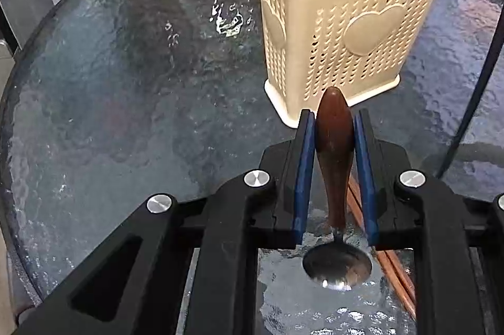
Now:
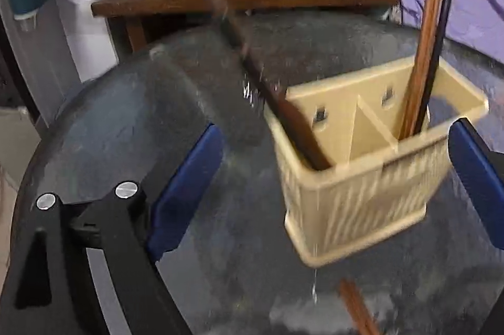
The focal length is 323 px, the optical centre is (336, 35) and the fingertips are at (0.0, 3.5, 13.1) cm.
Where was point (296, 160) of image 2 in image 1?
out of view
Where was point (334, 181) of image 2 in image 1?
out of view
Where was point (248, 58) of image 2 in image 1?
out of view
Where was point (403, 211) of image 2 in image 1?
[379, 69]
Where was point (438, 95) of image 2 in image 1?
out of view
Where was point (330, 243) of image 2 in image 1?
[310, 89]
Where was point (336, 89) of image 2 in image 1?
out of view
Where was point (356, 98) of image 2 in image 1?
out of view
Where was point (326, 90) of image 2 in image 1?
out of view
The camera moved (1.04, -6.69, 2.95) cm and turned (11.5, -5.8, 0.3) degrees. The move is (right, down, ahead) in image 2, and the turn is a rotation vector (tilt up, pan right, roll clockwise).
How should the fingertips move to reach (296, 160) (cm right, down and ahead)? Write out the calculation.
Same point in image 1: out of view, so can't triangulate
Depth ≈ 16.2 cm
Right of the camera ≈ -2.2 cm
Down from the camera ≈ 6.7 cm
From the fingertips = (right, down, depth) − fingertips = (-2.2, 6.7, 16.2) − (0.0, 3.5, 13.1) = (-2.2, 3.2, 3.1) cm
Between the fingers? no
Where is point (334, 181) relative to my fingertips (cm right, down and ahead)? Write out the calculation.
Same point in image 1: out of view, so can't triangulate
Depth ≈ 15.6 cm
Right of the camera ≈ -0.1 cm
Down from the camera ≈ 7.6 cm
From the fingertips = (right, down, depth) − fingertips = (-0.1, 7.6, 15.6) − (0.0, 3.5, 13.1) = (-0.1, 4.1, 2.5) cm
Between the fingers? no
